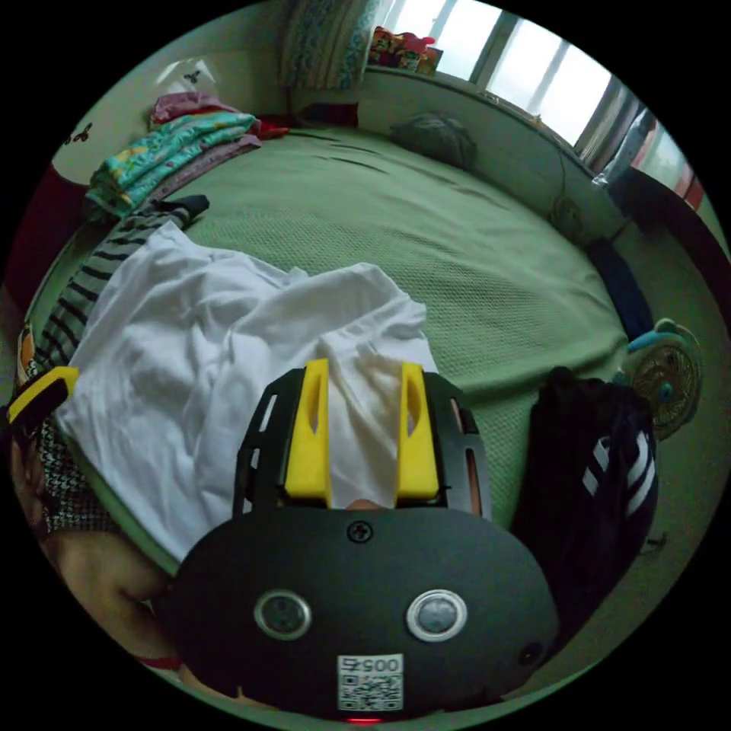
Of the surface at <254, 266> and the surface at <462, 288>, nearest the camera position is the surface at <254, 266>.
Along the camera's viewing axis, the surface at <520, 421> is 0.242 meters out.
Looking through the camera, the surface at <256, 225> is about 0.284 meters away.
